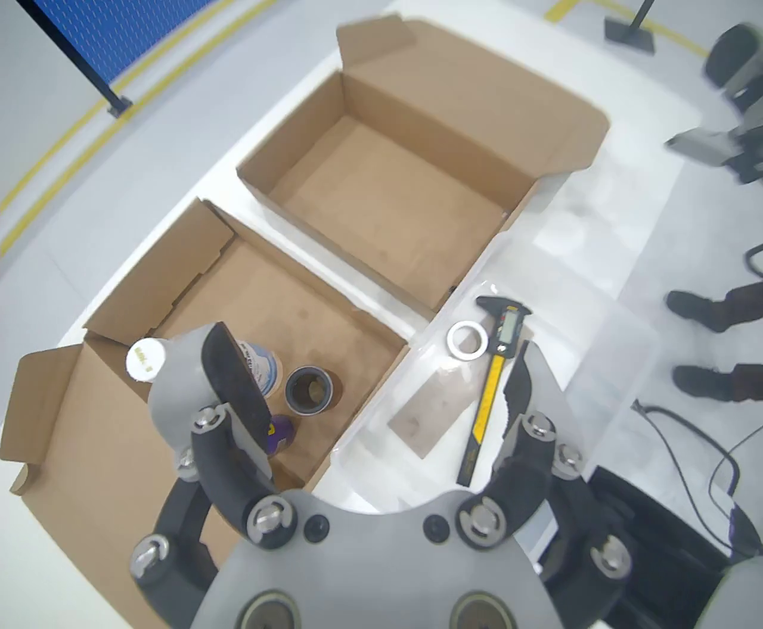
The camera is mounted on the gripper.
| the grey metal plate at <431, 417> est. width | 6 cm |
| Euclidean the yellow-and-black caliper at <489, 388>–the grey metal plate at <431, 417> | 8 cm |
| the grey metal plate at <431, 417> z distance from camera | 35 cm |
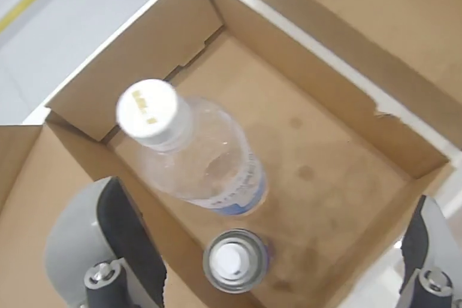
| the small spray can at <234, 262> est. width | 5 cm |
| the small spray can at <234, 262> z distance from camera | 18 cm |
